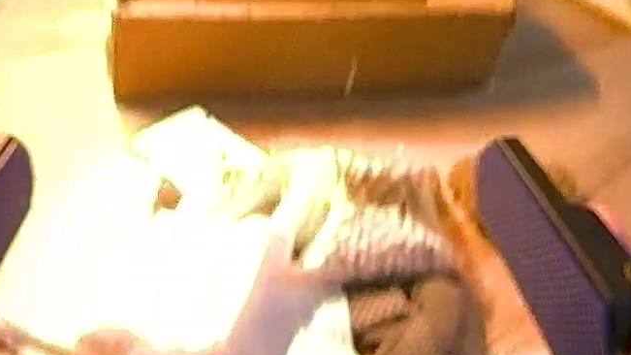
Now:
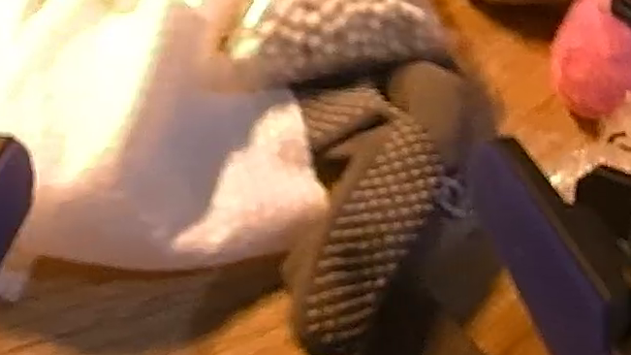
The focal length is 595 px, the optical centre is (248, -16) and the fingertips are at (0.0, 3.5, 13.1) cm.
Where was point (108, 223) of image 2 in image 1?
out of view
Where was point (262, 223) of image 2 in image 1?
out of view
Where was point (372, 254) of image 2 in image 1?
out of view
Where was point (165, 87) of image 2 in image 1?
[254, 282]
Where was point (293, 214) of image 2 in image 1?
out of view
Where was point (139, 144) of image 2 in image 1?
[242, 322]
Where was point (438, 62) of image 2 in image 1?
[449, 277]
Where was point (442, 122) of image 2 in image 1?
[446, 320]
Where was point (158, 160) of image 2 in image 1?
[248, 330]
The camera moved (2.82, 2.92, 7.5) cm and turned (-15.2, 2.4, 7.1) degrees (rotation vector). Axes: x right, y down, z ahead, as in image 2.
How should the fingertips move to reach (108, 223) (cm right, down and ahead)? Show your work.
Match in image 1: out of view, so can't triangulate
Depth by eye ≈ 13.1 cm
Right of the camera ≈ -3.4 cm
Down from the camera ≈ 5.7 cm
From the fingertips = (right, down, depth) - fingertips = (-3.4, 5.7, 13.1) - (0.0, 3.5, 13.1) = (-3.4, 2.2, 0.0) cm
If I closed now, would that point be between the fingertips? no
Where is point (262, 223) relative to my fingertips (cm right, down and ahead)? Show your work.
Match in image 1: out of view, so can't triangulate
Depth by eye ≈ 14.8 cm
Right of the camera ≈ 0.4 cm
Down from the camera ≈ 6.3 cm
From the fingertips = (right, down, depth) - fingertips = (0.4, 6.3, 14.8) - (0.0, 3.5, 13.1) = (0.4, 2.8, 1.7) cm
If I closed now, would that point be between the fingertips? no
